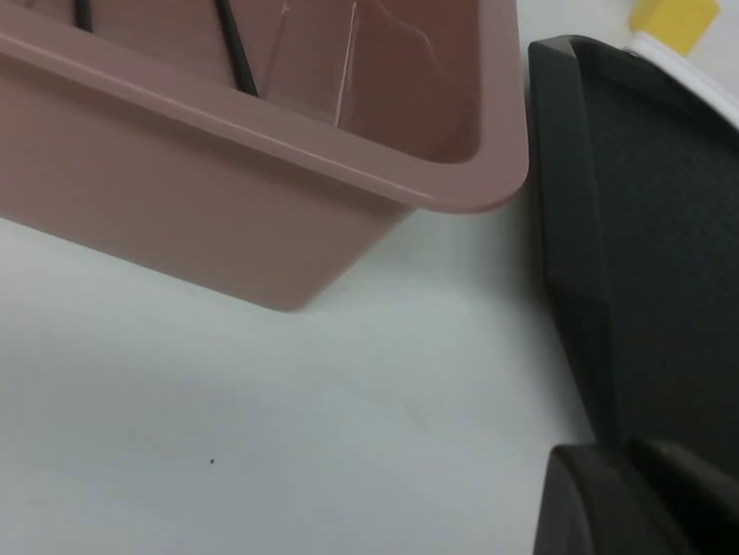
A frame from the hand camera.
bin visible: yes
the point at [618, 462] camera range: 4.4 inches
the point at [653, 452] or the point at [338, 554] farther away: the point at [338, 554]
